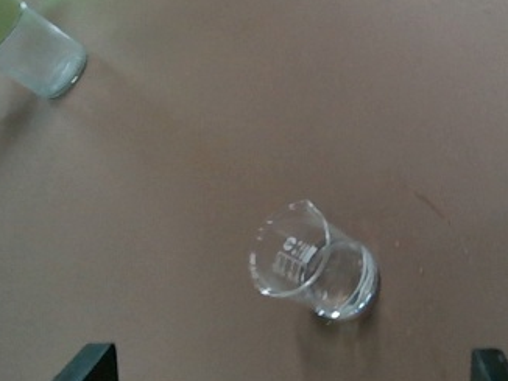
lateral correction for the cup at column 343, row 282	Right by 15 mm.
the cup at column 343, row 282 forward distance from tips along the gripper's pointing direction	158 mm.
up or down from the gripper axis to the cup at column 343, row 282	Down.
